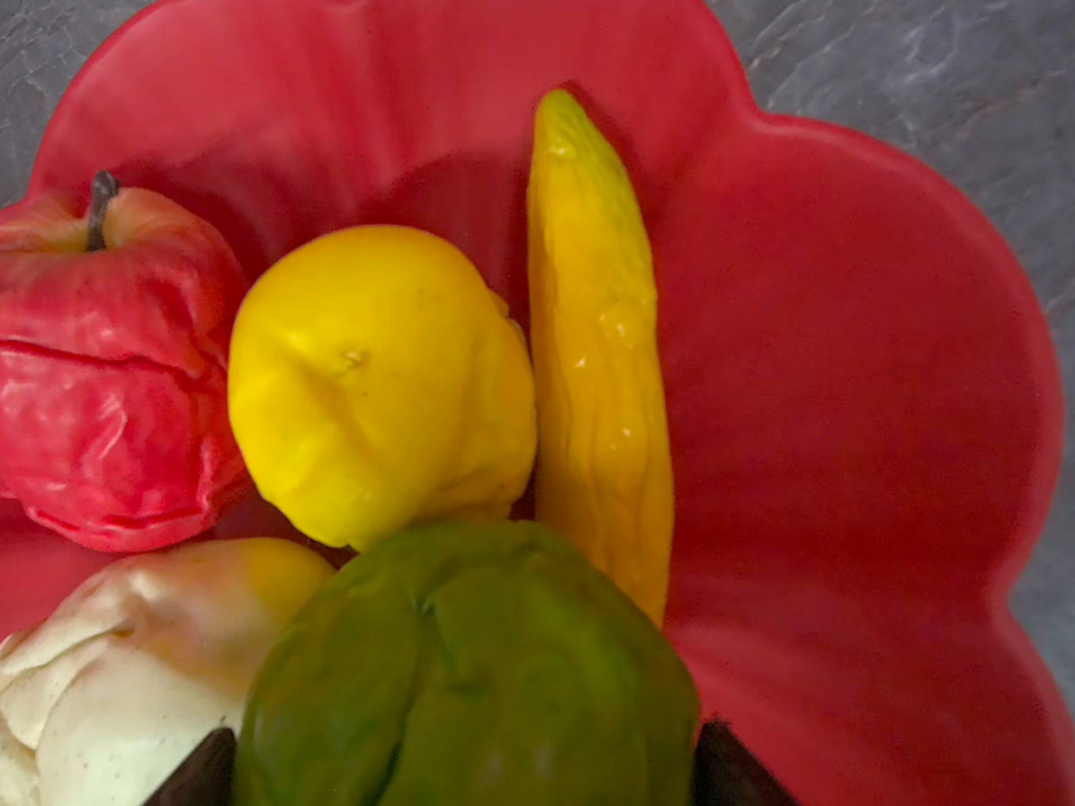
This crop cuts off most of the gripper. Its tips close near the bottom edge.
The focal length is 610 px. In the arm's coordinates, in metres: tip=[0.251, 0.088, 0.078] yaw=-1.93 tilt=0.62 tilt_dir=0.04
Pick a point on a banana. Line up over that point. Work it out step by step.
Banana: pixel (599, 344)
Where the gripper would land: (454, 768)
Offset right in the picture ≈ 0.023 m
Offset up in the picture ≈ 0.067 m
Picture right, in the arm's axes = (cos(yaw), sin(yaw)) = (cos(-1.93), sin(-1.93)) = (-0.352, -0.936)
Picture up, in the arm's axes = (-sin(yaw), cos(yaw)) = (0.936, -0.352)
Move = offset right · picture right + offset up · picture up = 0.023 · (-0.352, -0.936) + 0.067 · (0.936, -0.352) = (0.055, -0.045) m
Target = tip + move = (0.251, 0.088) + (0.055, -0.045) = (0.306, 0.043) m
Distance to move = √(0.055² + (-0.045)²) = 0.071 m
Lined up already (within 0.02 m)? 0.071 ≥ 0.02, so no
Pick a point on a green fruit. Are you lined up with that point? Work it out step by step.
Green fruit: pixel (460, 627)
Where the gripper would land: (454, 768)
Offset right in the picture ≈ 0.005 m
Offset up in the picture ≈ 0.023 m
Picture right, in the arm's axes = (cos(yaw), sin(yaw)) = (cos(-1.93), sin(-1.93)) = (-0.352, -0.936)
Picture up, in the arm's axes = (-sin(yaw), cos(yaw)) = (0.936, -0.352)
Move = offset right · picture right + offset up · picture up = 0.005 · (-0.352, -0.936) + 0.023 · (0.936, -0.352) = (0.020, -0.013) m
Target = tip + move = (0.251, 0.088) + (0.020, -0.013) = (0.271, 0.075) m
Distance to move = √(0.020² + (-0.013)²) = 0.024 m
Lined up (within 0.02 m)? 0.024 ≥ 0.02, so no
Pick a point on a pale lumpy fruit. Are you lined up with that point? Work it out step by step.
Pale lumpy fruit: pixel (95, 699)
Where the gripper would land: (454, 768)
Offset right in the picture ≈ -0.069 m
Offset up in the picture ≈ 0.004 m
Picture right, in the arm's axes = (cos(yaw), sin(yaw)) = (cos(-1.93), sin(-1.93)) = (-0.352, -0.936)
Picture up, in the arm's axes = (-sin(yaw), cos(yaw)) = (0.936, -0.352)
Move = offset right · picture right + offset up · picture up = -0.069 · (-0.352, -0.936) + 0.004 · (0.936, -0.352) = (0.028, 0.063) m
Target = tip + move = (0.251, 0.088) + (0.028, 0.063) = (0.279, 0.151) m
Distance to move = √(0.028² + 0.063²) = 0.069 m
Lined up (within 0.02 m)? 0.069 ≥ 0.02, so no
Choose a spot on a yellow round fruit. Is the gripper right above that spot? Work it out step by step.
Yellow round fruit: pixel (374, 384)
Where the gripper would land: (454, 768)
Offset right in the picture ≈ -0.016 m
Offset up in the picture ≈ 0.057 m
Picture right, in the arm's axes = (cos(yaw), sin(yaw)) = (cos(-1.93), sin(-1.93)) = (-0.352, -0.936)
Picture up, in the arm's axes = (-sin(yaw), cos(yaw)) = (0.936, -0.352)
Move = offset right · picture right + offset up · picture up = -0.016 · (-0.352, -0.936) + 0.057 · (0.936, -0.352) = (0.059, -0.005) m
Target = tip + move = (0.251, 0.088) + (0.059, -0.005) = (0.310, 0.083) m
Distance to move = √(0.059² + (-0.005)²) = 0.059 m
Lined up (within 0.02 m)? 0.059 ≥ 0.02, so no
